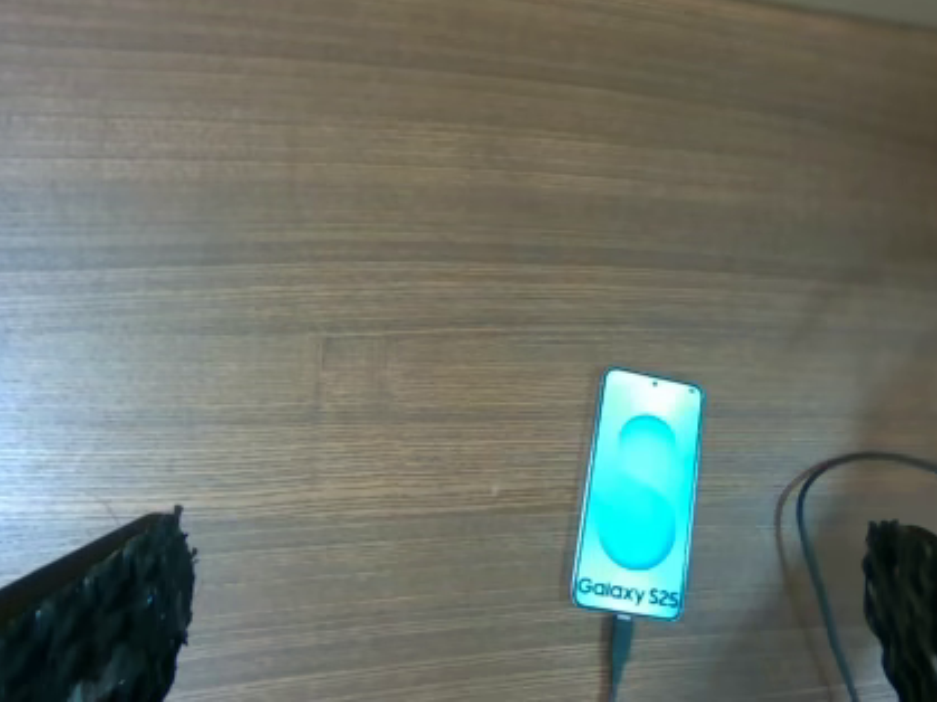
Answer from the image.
**Looking down the gripper's axis, how far ahead of the tips is the phone? Tell me briefly.**
About 28.8 cm, forward only.

**quick check: the phone left or right of the tool tip
Answer in a sentence.**
I'd say right.

